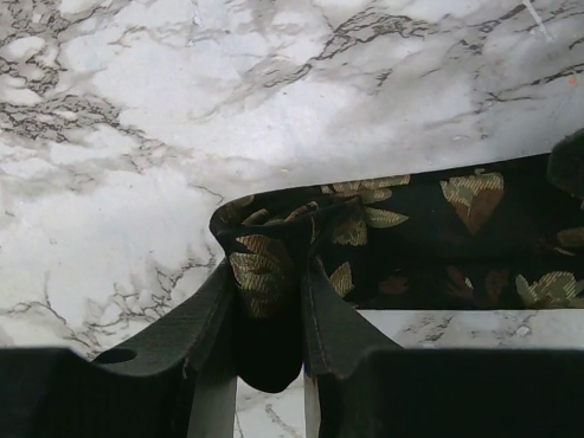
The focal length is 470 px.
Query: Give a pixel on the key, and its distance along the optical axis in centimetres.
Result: There isn't a key in this view.
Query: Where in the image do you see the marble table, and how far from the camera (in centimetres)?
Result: column 268, row 73, 19 centimetres
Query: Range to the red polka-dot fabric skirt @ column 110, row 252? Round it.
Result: I'd need a view that shows the red polka-dot fabric skirt, and this one doesn't.
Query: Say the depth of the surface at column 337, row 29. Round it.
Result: ~18 centimetres
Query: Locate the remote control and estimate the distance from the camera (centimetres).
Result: I can't see the remote control here.
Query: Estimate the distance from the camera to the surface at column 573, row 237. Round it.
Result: ~16 centimetres
